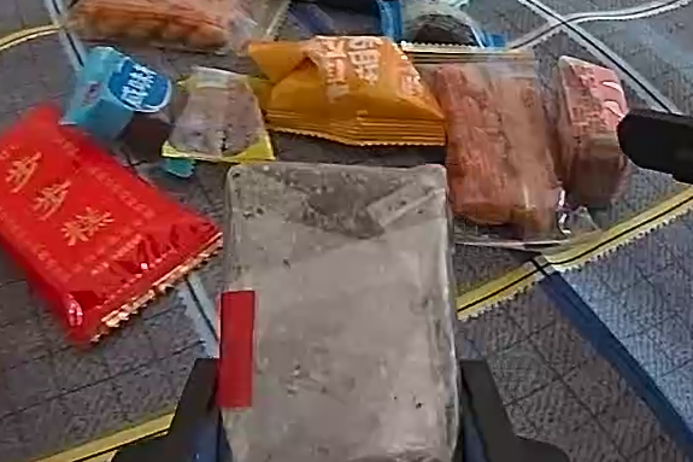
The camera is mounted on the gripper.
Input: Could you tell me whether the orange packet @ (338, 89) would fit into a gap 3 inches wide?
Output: yes
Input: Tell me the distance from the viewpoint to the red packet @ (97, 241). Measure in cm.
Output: Estimated at 23.7 centimetres.
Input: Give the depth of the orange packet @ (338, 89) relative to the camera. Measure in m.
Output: About 0.267 metres from the camera.
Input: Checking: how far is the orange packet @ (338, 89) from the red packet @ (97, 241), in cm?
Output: Roughly 10.1 centimetres.
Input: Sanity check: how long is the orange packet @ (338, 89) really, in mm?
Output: 62 millimetres.
